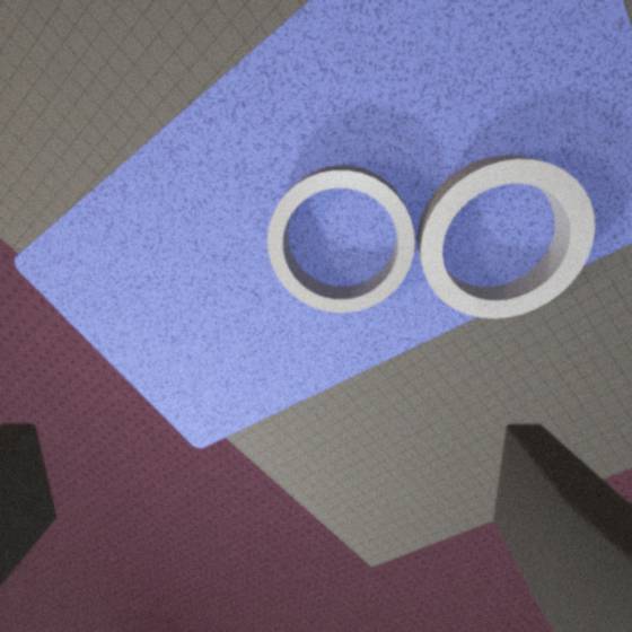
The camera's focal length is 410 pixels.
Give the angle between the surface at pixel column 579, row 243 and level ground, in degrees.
0
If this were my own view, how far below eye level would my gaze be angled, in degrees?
62
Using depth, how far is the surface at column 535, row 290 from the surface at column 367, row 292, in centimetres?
11
